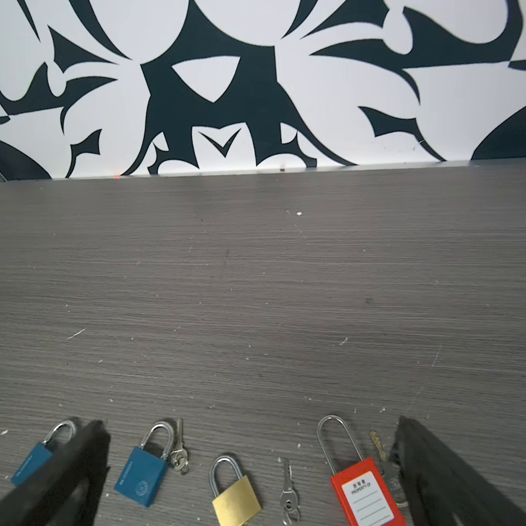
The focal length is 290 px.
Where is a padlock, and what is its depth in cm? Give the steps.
Location: (236, 502)
Endpoints: (214, 498), (250, 482)
Size in the image = sqrt((250 - 214)^2 + (498 - 482)^2) = 39 px
Physical size ≈ 3.3 cm
Depth = focal length * physical size / size in the image = 290 * 3.3 / 39 = 24.5 cm
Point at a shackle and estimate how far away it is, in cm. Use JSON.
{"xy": [332, 417], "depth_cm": 28.5}
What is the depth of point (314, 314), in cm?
35.8
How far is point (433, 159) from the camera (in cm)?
52.7
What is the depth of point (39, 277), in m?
0.476
